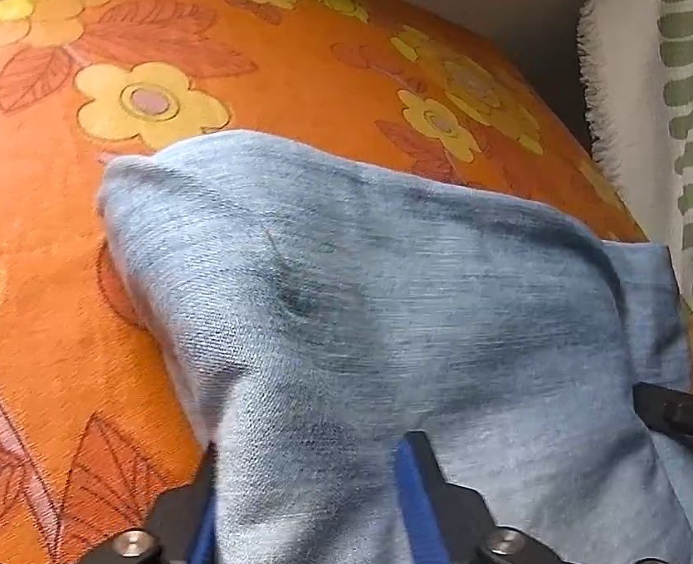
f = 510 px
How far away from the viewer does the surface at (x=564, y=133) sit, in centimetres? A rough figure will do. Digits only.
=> 51
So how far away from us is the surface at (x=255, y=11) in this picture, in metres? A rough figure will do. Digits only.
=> 0.31
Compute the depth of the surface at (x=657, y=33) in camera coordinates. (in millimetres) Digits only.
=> 478
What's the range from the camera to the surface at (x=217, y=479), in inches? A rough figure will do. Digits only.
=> 3
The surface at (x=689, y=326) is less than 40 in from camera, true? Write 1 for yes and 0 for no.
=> 1
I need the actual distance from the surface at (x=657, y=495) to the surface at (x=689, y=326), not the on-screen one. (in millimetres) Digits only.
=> 314
